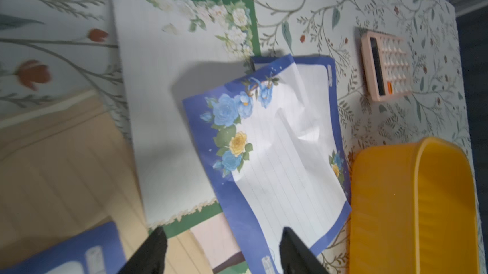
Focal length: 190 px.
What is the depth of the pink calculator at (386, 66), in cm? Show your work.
True size ~ 8.7 cm
Edge pixels: (381, 32), (392, 98)
Size in pixels = sqrt((392 - 381)**2 + (98 - 32)**2) = 67 px
Distance from the camera = focal length * true size / size in pixels = 190 * 8.7 / 67 = 24.7 cm
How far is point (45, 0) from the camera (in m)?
0.114
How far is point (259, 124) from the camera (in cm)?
16.9
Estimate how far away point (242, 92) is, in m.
0.144
